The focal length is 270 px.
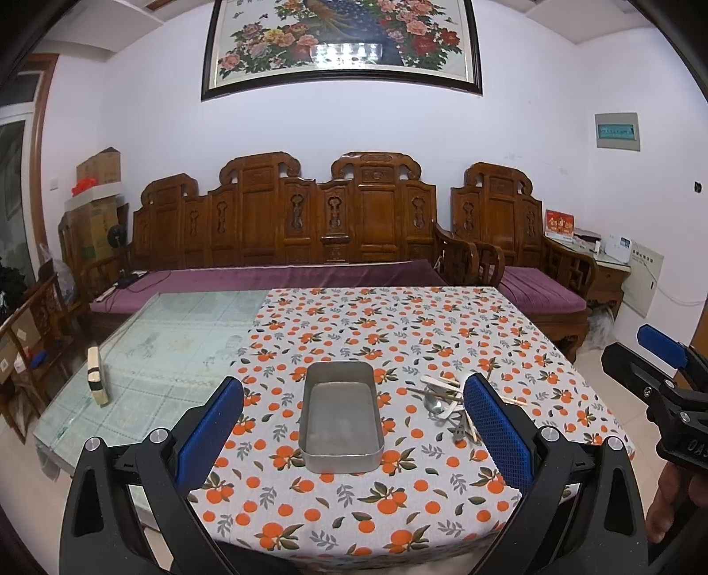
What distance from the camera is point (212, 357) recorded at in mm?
595

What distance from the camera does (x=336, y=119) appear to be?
1.342 metres

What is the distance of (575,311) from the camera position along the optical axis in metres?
1.037

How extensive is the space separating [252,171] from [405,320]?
51.64 inches

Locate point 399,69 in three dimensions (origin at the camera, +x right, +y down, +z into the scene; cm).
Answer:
(27.6, -139.8, 118.3)

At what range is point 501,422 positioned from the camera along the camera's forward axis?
0.078m

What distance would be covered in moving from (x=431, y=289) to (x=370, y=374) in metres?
0.530

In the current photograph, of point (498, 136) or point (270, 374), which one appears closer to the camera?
point (270, 374)

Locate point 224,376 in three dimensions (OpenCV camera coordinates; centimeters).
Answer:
(-28.4, 16.6, 53.7)

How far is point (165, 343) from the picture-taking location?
2.077 ft

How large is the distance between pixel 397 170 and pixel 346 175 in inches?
11.87

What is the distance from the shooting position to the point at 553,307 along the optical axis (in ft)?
3.400

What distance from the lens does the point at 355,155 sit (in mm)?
1419

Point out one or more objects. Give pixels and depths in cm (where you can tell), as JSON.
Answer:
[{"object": "glass tabletop", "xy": [168, 350]}, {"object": "empty metal tray", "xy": [340, 414], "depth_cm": 45.0}, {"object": "small block", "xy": [97, 376]}, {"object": "orange-patterned tablecloth", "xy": [398, 336], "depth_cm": 68.1}]

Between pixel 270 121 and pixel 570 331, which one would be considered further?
pixel 270 121

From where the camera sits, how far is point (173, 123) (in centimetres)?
126.4

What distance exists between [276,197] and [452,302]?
46.05 inches

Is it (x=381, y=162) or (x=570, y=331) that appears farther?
(x=381, y=162)
